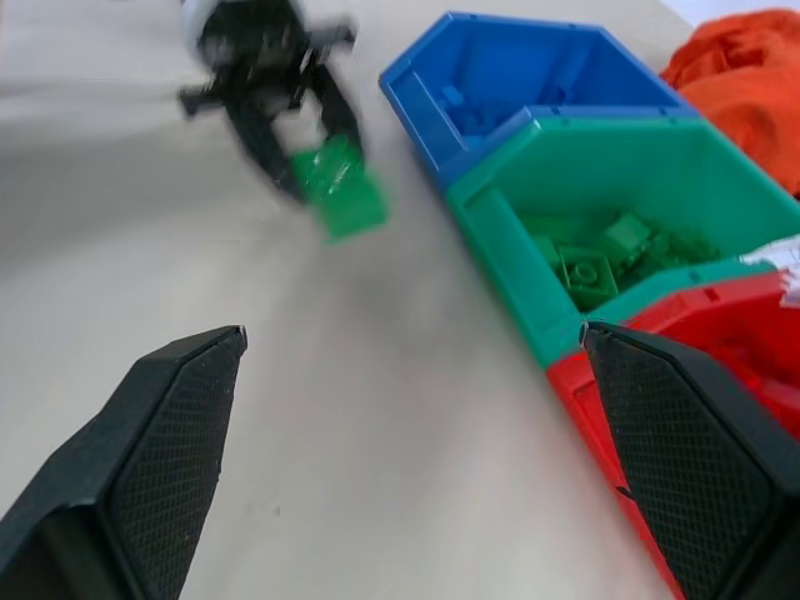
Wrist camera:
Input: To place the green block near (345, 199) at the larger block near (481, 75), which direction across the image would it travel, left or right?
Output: right
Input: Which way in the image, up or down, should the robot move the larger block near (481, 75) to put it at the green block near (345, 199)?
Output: down
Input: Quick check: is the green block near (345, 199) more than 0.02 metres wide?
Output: Yep
